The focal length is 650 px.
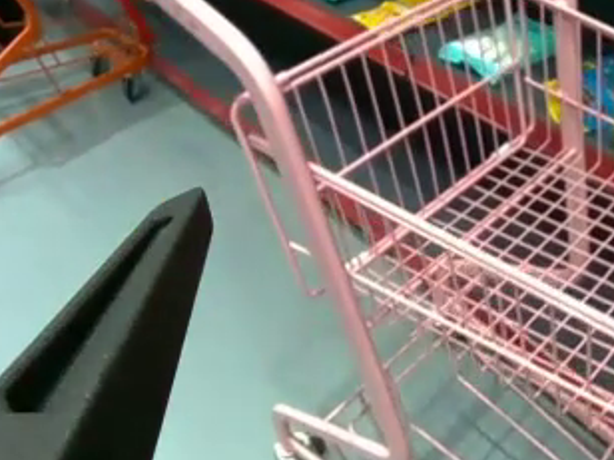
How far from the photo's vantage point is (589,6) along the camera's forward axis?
1.024 metres

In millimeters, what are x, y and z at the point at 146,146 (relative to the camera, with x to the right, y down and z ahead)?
(-418, -225, 1834)

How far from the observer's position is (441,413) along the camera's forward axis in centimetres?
108.9

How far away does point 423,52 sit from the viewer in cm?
105.5

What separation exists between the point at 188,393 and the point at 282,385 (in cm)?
17.3

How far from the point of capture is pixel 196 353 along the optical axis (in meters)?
1.300

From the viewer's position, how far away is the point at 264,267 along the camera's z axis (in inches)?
56.52

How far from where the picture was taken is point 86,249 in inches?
62.38

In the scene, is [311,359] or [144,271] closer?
[144,271]

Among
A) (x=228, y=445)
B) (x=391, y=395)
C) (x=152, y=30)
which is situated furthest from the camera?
(x=152, y=30)

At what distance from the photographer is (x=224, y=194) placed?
163.4 cm

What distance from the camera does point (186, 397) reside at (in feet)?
4.049

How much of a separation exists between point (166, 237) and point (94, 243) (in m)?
1.538

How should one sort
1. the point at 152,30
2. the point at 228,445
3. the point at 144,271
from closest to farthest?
the point at 144,271 → the point at 228,445 → the point at 152,30

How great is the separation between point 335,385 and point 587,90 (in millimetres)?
670

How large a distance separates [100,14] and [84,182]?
80.4 cm

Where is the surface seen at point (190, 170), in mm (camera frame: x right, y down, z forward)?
(-287, -153, 1731)

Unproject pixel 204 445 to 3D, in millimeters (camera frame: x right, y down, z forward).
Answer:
(-172, 373, 1158)

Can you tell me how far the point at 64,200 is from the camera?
172.7cm

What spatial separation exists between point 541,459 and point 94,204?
121.6 centimetres

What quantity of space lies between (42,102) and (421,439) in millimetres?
1582
